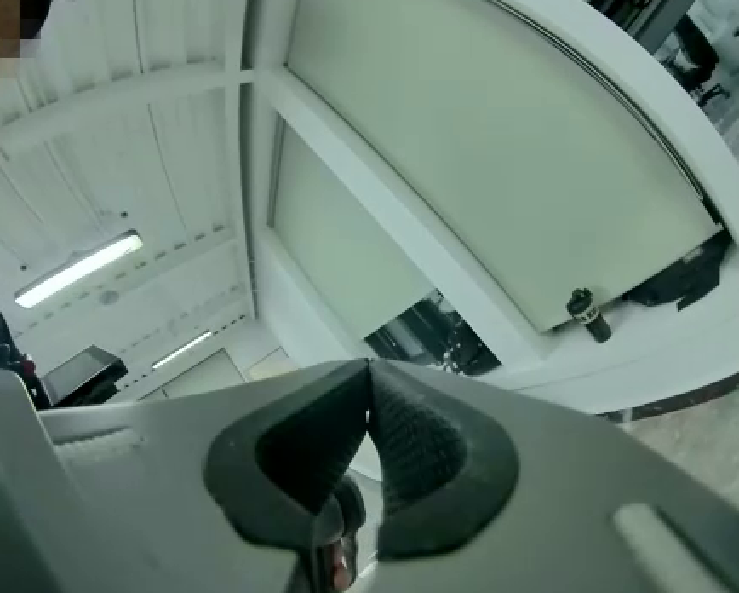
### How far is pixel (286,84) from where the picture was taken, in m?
1.013m

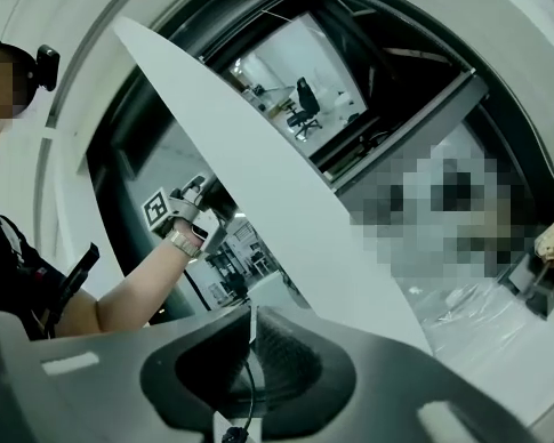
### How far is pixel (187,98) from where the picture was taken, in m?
0.208m

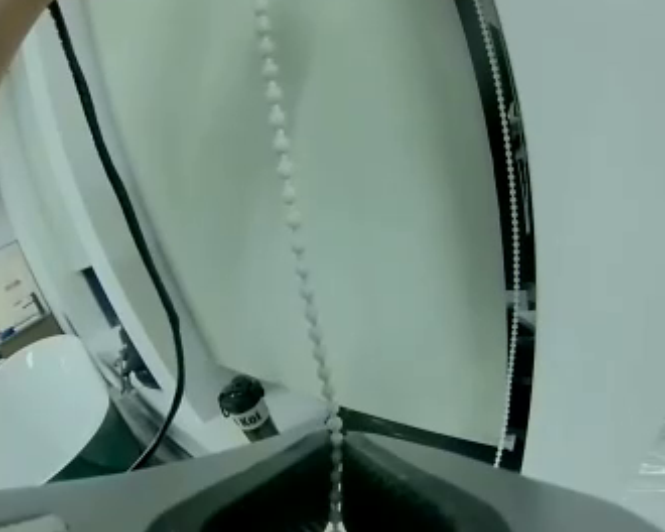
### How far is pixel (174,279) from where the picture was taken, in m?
0.699m

